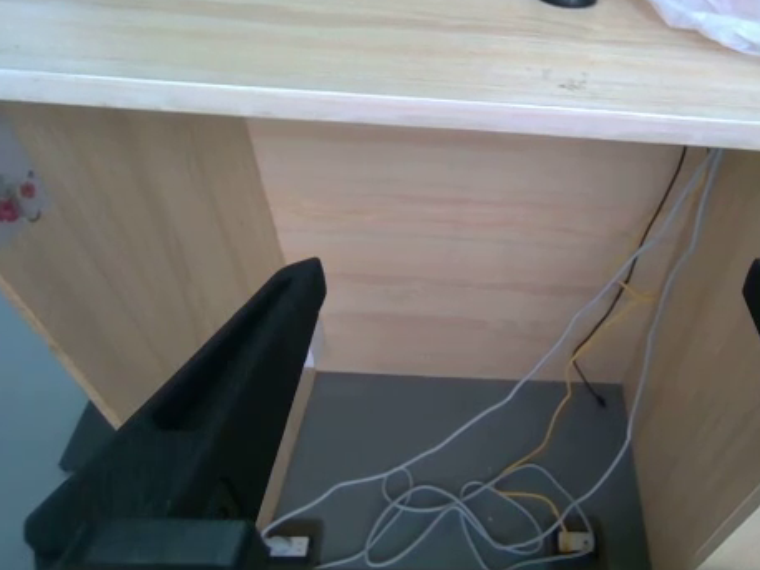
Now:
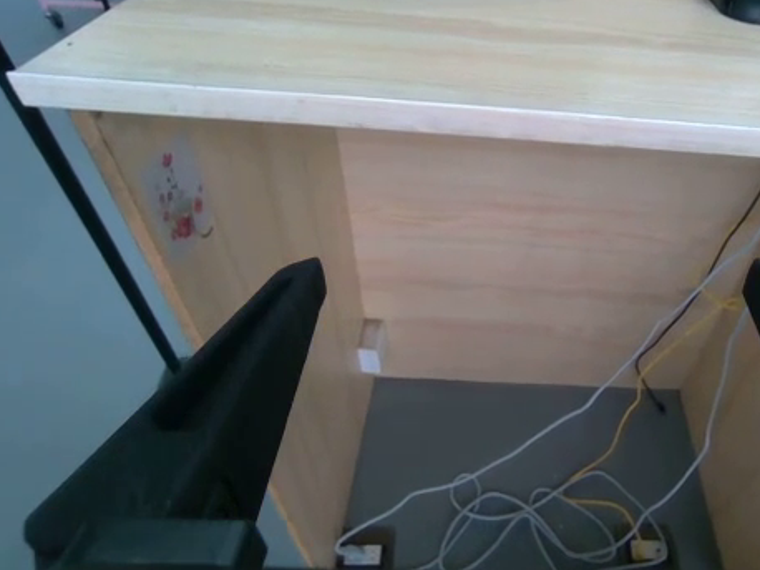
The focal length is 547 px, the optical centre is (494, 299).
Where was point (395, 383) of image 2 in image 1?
[334, 377]
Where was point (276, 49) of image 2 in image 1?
[27, 28]
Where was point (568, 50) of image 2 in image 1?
[333, 31]
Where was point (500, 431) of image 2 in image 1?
[435, 424]
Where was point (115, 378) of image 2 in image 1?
[57, 372]
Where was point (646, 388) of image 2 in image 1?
[583, 381]
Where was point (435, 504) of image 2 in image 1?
[365, 496]
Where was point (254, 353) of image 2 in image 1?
on the gripper
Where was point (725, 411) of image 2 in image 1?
[653, 403]
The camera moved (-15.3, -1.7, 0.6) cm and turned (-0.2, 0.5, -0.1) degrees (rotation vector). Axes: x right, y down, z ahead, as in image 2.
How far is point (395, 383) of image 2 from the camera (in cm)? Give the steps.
In image 1: (334, 377)
Lens distortion: small
Without the rotation = (334, 377) rotated by (0.2, -0.5, 0.1) degrees = (329, 375)
Parallax in x = 329 - 395 = -66 px
Pixels from centre = 329 - 494 = -165 px
Depth = (focal length * move right - pixels from centre * move ahead) / parallax = (547 * (-15.3) - (-165) * 0.6) / (-66) = (-8369.1 - (-99)) / (-66) = -8270.1 / (-66) = 125.3 cm
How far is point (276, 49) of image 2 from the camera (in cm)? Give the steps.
In image 1: (27, 28)
Lens distortion: small
Without the rotation = (27, 28) rotated by (0.2, -0.5, 0.1) degrees = (18, 23)
Parallax in x = 18 - 276 = -258 px
Pixels from centre = 18 - 494 = -476 px
Depth = (focal length * move right - pixels from centre * move ahead) / parallax = (547 * (-15.3) - (-476) * 0.6) / (-258) = (-8369.1 - (-285.6)) / (-258) = -8083.5 / (-258) = 31.3 cm
